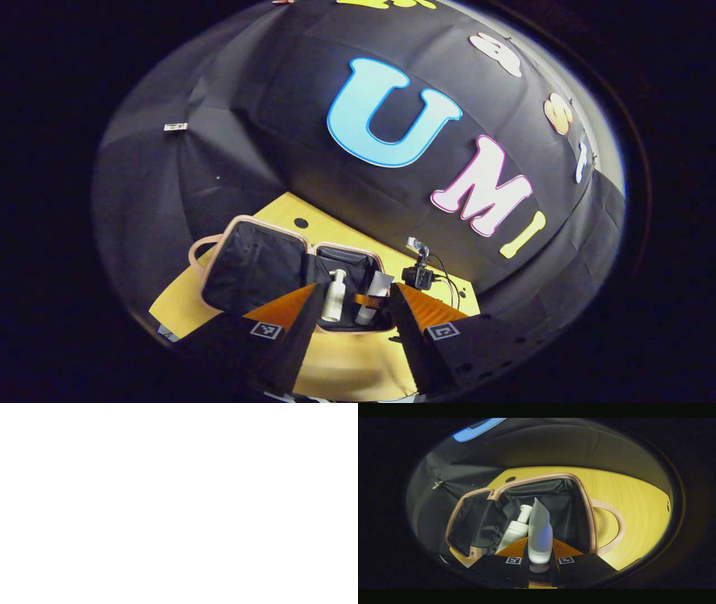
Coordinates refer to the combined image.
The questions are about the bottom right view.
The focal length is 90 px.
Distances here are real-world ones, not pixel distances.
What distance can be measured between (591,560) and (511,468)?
2.021ft

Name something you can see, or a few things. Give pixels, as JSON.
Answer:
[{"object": "white pump bottle", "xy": [514, 531]}, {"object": "soft white squeeze tube", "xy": [539, 534]}]

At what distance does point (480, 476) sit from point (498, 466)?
156mm

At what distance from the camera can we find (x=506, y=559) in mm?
65

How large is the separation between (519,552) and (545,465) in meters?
0.458

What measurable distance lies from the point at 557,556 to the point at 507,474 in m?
0.553

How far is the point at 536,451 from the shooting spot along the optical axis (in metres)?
0.284

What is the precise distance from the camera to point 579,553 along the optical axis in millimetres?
81

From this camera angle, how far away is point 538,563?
0.078 meters

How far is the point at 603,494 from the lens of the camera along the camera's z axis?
8.86 inches

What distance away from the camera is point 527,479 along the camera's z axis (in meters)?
0.230

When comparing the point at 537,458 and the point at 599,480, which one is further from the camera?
the point at 537,458

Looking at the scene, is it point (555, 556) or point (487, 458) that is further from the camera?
point (487, 458)

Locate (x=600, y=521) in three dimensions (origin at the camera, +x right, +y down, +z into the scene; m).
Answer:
(0.185, 0.039, 0.188)

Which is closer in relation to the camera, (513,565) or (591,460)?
(513,565)

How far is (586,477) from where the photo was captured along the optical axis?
280mm

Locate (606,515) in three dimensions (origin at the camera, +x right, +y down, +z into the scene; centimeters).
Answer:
(20.9, 1.9, 18.8)

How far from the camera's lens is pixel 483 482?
0.522m
